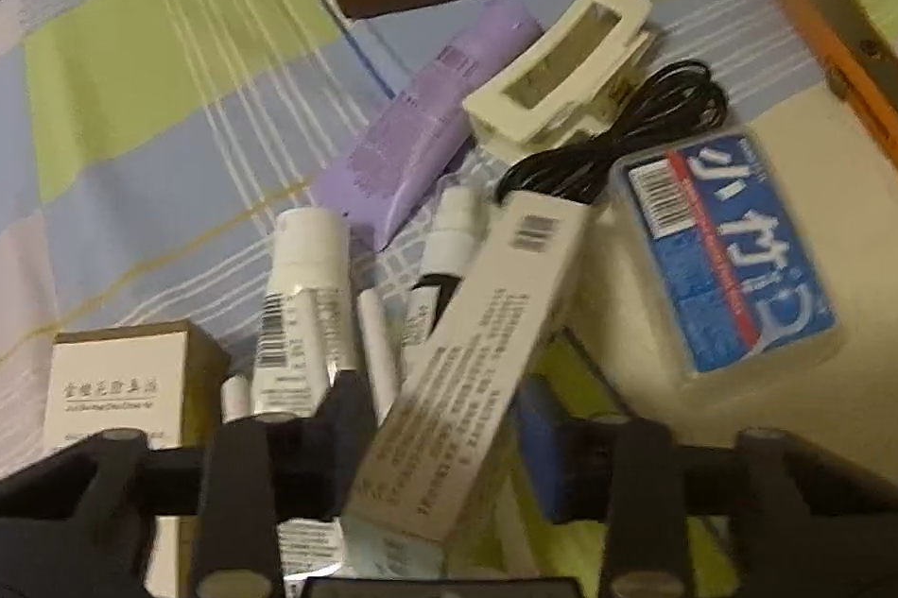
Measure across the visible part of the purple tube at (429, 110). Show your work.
Real size ≈ 3.1 cm
Opposite edges: (404, 90), (465, 140)
Size in pixels = √((465 − 404)² + (140 − 90)²) = 79 px
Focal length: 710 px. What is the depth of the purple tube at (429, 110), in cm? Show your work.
Depth = focal length × real size / size in pixels = 710 × 3.1 / 79 = 27.9 cm
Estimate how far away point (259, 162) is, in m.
0.297
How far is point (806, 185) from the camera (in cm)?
24.2
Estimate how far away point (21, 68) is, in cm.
36.6
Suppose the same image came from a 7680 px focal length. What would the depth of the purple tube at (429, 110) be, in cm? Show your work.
Depth = focal length × real size / size in pixels = 7680 × 3.1 / 79 = 301.4 cm
